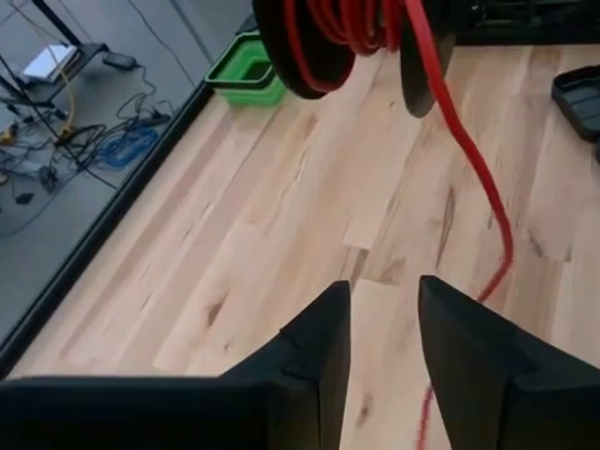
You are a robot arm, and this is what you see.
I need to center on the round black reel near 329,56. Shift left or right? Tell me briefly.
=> From what I can see, left.
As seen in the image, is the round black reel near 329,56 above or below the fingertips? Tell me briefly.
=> The round black reel near 329,56 appears above the fingertips in the image.
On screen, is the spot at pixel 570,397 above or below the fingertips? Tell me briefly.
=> In the picture, the spot at pixel 570,397 is below the fingertips.
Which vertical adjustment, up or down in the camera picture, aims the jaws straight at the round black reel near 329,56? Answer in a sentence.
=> That's a move up.
